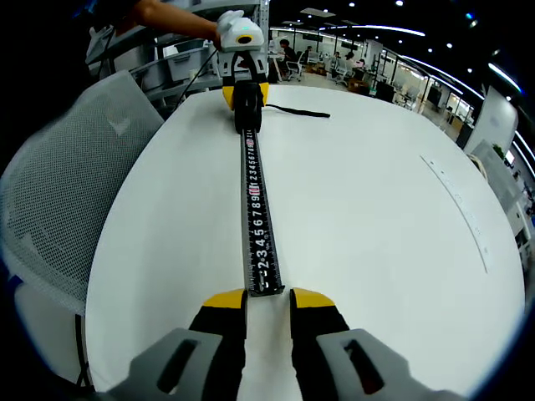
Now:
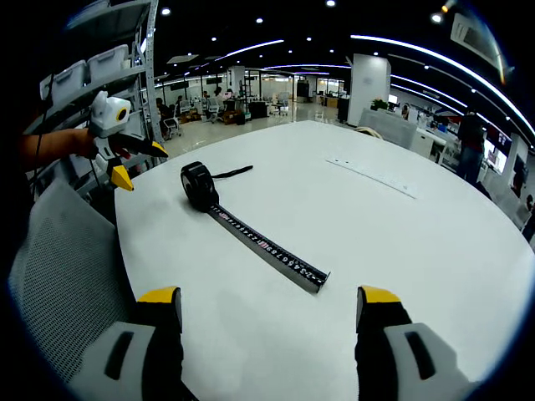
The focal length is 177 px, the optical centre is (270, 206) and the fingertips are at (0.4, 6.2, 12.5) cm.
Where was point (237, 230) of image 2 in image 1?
[246, 162]
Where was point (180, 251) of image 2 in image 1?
[186, 158]
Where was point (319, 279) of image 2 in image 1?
[269, 283]
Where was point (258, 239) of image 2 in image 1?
[256, 181]
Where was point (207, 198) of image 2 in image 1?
[247, 119]
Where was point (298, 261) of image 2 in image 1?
[268, 237]
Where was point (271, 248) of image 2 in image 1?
[258, 199]
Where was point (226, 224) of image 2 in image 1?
[244, 151]
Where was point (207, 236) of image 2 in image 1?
[222, 156]
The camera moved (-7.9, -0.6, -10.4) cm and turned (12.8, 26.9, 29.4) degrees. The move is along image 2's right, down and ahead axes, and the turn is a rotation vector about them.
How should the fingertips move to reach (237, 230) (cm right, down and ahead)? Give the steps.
Same point in image 1: (246, 162)
Lens distortion: small
Without the rotation = (246, 162) rotated by (-12.8, -26.9, -29.4) degrees = (140, 241)
Disparity in x = 140 − 237 = -97 px
Pixels from centre = 140 − 270 = -130 px
Depth = (focal length × move right − pixels from centre × move ahead) ÷ disparity = (177 × (-7.9) − (-130) × (-10.4)) ÷ (-97) = (-1398.3 − 1352) ÷ (-97) = -2750.3 ÷ (-97) = 28.4 cm
Right of the camera = (x − centre x) × depth ÷ focal length = (237 − 270) × 28.4 ÷ 177 = -5.3 cm
Down from the camera = (y − centre y) × depth ÷ focal length = (230 − 206) × 28.4 ÷ 177 = 3.9 cm
Offset = (right, down, depth) − fingertips = (-5.3, 3.9, 28.4) − (0.4, 6.2, 12.5) = (-5.7, -2.3, 15.9) cm
Between the fingers? no
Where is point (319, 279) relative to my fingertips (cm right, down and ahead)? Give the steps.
Same point in image 1: (269, 283)
Lens distortion: small
Without the rotation = (269, 283) rotated by (-12.8, -26.9, -29.4) degrees = (237, 354)
Disparity in x = 237 − 319 = -82 px
Pixels from centre = 237 − 270 = -33 px
Depth = (focal length × move right − pixels from centre × move ahead) ÷ disparity = (177 × (-7.9) − (-33) × (-10.4)) ÷ (-82) = (-1398.3 − 343.2) ÷ (-82) = -1741.5 ÷ (-82) = 21.2 cm
Right of the camera ≈ 6.4 cm
Down from the camera ≈ 9.6 cm
Offset = (right, down, depth) − fingertips = (6.4, 9.6, 21.2) − (0.4, 6.2, 12.5) = (6.0, 3.4, 8.7) cm
Between the fingers? no
